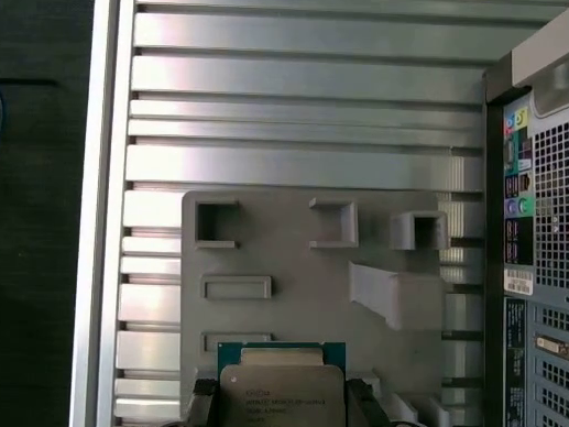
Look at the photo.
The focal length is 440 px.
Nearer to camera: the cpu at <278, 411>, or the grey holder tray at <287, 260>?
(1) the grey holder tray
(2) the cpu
2
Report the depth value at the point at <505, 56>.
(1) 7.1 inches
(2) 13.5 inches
2
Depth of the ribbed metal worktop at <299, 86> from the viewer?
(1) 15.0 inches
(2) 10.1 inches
1
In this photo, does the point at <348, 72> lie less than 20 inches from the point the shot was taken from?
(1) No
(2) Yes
2
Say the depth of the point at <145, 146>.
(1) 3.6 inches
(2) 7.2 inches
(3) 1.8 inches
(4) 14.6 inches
4
